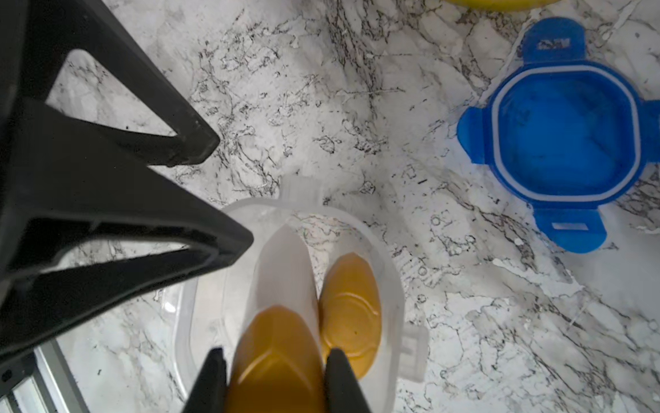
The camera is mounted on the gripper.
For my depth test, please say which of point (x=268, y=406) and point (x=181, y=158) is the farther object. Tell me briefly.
My answer is point (x=181, y=158).
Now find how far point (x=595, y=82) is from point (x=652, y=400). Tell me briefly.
About 16.8 cm, straight-line.
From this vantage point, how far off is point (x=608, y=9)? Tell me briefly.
Depth: 25.2 cm.
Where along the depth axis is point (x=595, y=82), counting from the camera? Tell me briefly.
The depth is 24.9 cm.
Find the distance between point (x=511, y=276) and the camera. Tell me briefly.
25.8 cm from the camera.
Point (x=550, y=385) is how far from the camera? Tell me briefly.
Around 25.7 cm.
